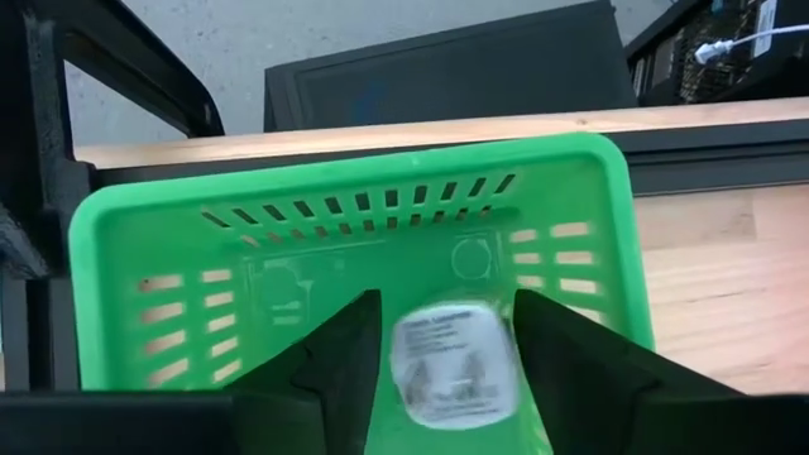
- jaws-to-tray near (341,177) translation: 2.3 centimetres to the left, 3.7 centimetres up, 1.6 centimetres back
